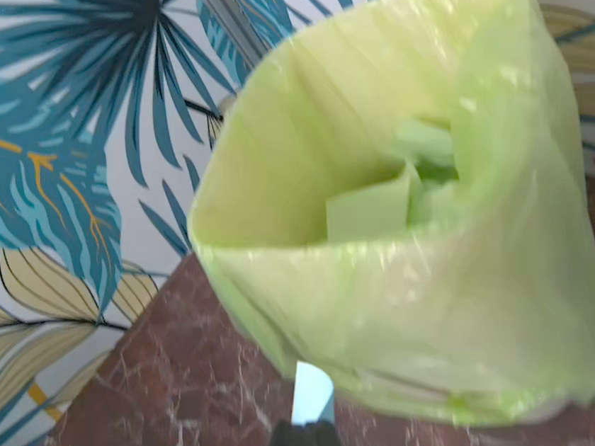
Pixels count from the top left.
Of the spot at column 380, row 331 and the spot at column 77, row 121, the one in front from the camera's view is the spot at column 380, row 331.
Of the spot at column 431, row 16 and the spot at column 26, row 110, the one in front from the camera's view is the spot at column 431, row 16.
Of the spot at column 528, row 291 and the spot at column 360, row 340, the one in front from the camera's view is the spot at column 528, row 291.
The range from the camera to the spot at column 125, row 360 is 26.9 inches.
The distance from the spot at column 380, row 331 to the spot at column 431, row 16 is 8.3 inches.
